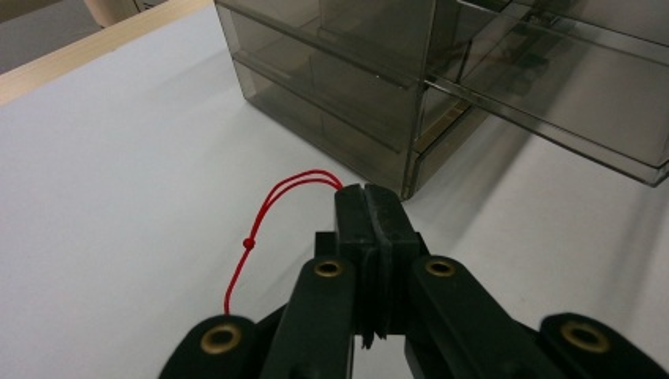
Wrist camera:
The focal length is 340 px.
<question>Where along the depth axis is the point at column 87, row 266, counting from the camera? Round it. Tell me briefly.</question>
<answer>17 centimeters from the camera.</answer>
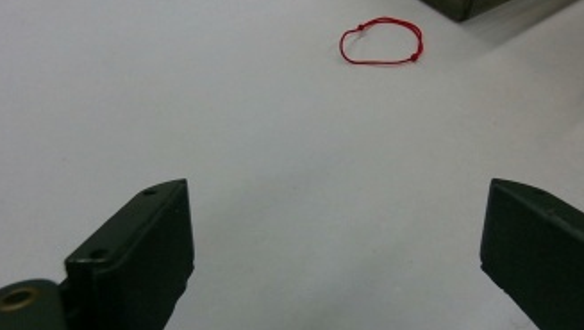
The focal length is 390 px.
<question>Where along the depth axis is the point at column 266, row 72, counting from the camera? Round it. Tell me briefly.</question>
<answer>25 centimeters from the camera.</answer>
